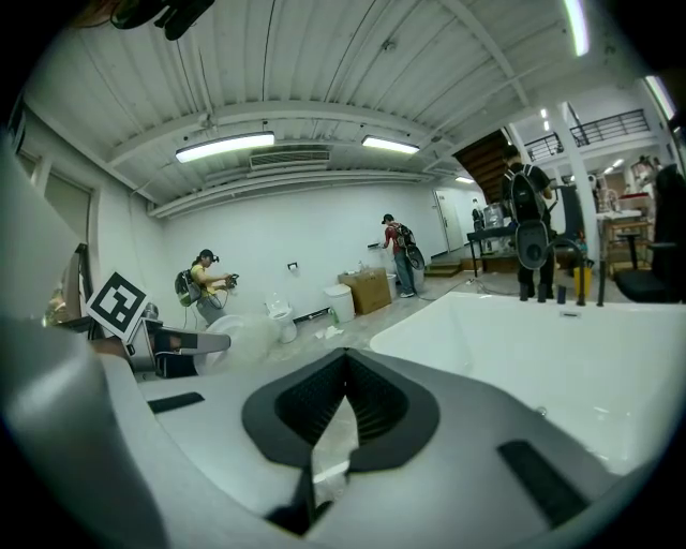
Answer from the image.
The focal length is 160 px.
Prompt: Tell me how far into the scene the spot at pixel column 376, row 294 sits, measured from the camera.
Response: 2541 mm.

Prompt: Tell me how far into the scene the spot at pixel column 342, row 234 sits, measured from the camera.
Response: 3197 mm.

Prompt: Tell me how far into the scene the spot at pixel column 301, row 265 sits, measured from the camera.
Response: 2910 mm.

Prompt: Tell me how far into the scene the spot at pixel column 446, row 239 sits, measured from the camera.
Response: 4410 mm.

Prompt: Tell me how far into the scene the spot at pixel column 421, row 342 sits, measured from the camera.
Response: 805 mm.

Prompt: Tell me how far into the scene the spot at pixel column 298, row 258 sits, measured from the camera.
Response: 2888 mm.

